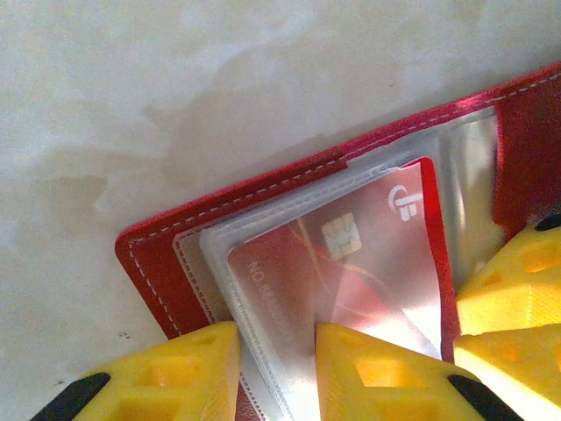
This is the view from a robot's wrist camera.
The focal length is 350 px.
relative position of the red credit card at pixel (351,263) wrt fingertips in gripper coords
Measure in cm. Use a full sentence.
The red credit card at pixel (351,263) is 1.8 cm to the right, 2.3 cm up and 0.3 cm forward.
